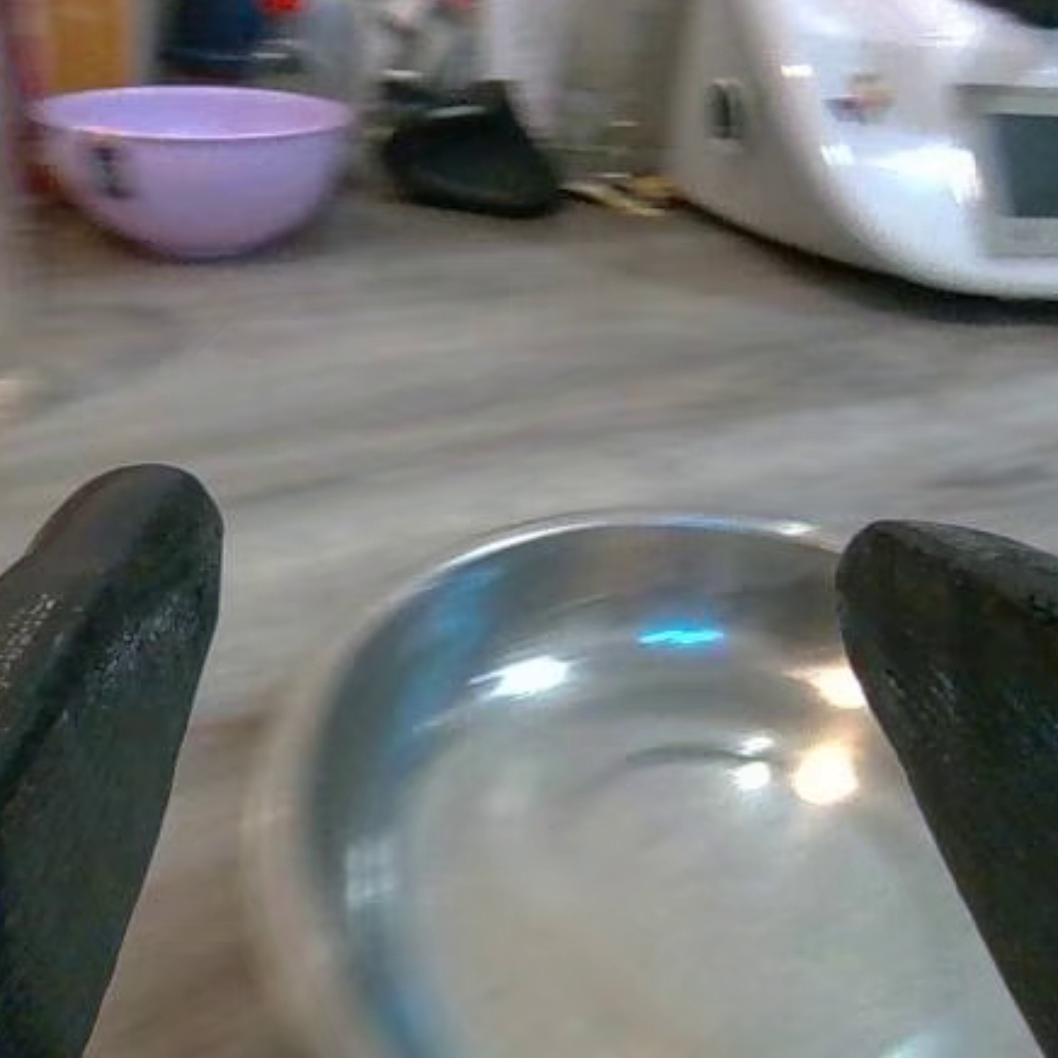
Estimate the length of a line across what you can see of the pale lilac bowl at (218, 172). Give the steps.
Actual size ≈ 13.2 cm
Edges: (54, 172), (340, 172)
Apparent size = 340 − 54 = 286 px
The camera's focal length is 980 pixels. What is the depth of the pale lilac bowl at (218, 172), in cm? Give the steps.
Depth = focal length × actual size / apparent size = 980 × 13.2 / 286 = 45.2 cm
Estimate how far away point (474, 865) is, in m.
0.17
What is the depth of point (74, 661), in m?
0.07
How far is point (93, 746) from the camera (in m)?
0.07
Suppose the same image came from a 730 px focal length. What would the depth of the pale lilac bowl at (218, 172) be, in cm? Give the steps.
Depth = focal length × actual size / apparent size = 730 × 13.2 / 286 = 33.7 cm
